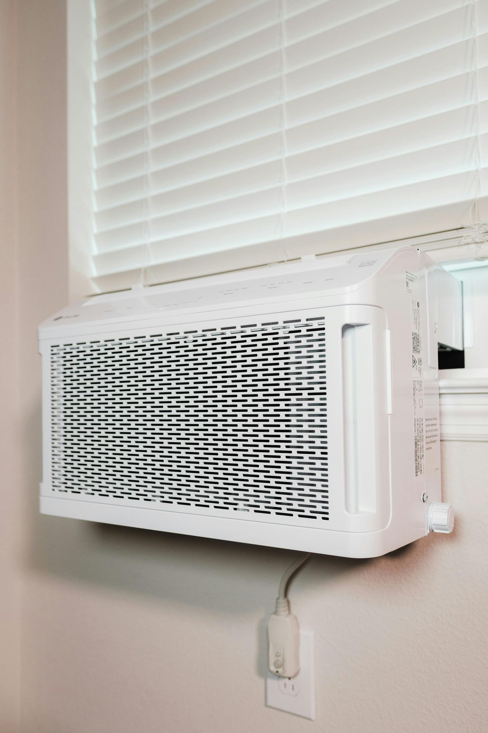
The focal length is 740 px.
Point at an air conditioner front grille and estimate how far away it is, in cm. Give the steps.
Position in the image: (197, 420)
Opposite edges: (50, 418), (325, 424)
Apparent span = √((325 − 50)² + (424 − 418)²) = 275 px
True span ≈ 32.5 cm
Distance from the camera = focal length × true span ÷ apparent span = 740 × 32.5 ÷ 275 = 87.5 cm
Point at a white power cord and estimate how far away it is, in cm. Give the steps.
Position in the image: (284, 630)
Opposite edges: (281, 676), (298, 558)
Apparent span = √((298 − 281)² + (676 − 558)²) = 119 px
True span ≈ 16.1 cm
Distance from the camera = focal length × true span ÷ apparent span = 740 × 16.1 ÷ 119 = 100.1 cm
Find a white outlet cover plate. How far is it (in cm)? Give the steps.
Position in the image: (297, 685)
Opposite edges: (287, 712), (311, 631)
Apparent span = √((311 − 287)² + (712 − 631)²) = 84 px
True span ≈ 11.4 cm
Distance from the camera = focal length × true span ÷ apparent span = 740 × 11.4 ÷ 84 = 100.4 cm
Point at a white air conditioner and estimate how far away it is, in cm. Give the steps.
Position in the image: (255, 405)
Opposite edges: (45, 422), (437, 390)
Apparent span = √((437 − 45)² + (422 − 390)²) = 393 px
True span ≈ 45.0 cm
Distance from the camera = focal length × true span ÷ apparent span = 740 × 45.0 ÷ 393 = 84.7 cm
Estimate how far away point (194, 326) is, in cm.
87.9
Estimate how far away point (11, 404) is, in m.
1.375
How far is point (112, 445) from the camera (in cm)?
97.2
